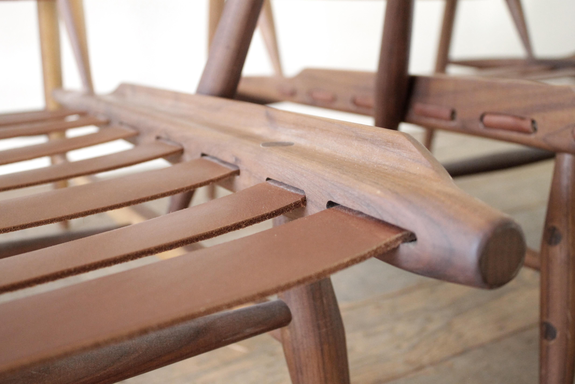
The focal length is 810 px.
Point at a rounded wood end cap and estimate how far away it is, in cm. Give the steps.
Pixel: (502, 254)
Opposite edges: (491, 287), (514, 222)
Size in pixels = sqrt((514 - 491)**2 + (287 - 222)**2) = 69 px
Real size ~ 3.6 cm
Depth = focal length * real size / size in pixels = 810 * 3.6 / 69 = 42.3 cm
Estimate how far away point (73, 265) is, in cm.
43.9
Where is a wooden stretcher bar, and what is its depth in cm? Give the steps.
Pixel: (328, 181)
Opposite edges: (58, 91), (524, 250)
Size in pixels = sqrt((524 - 58)**2 + (250 - 91)**2) = 492 px
Real size ~ 31.6 cm
Depth = focal length * real size / size in pixels = 810 * 31.6 / 492 = 52.0 cm
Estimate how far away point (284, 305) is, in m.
0.64
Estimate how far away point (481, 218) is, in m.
0.42
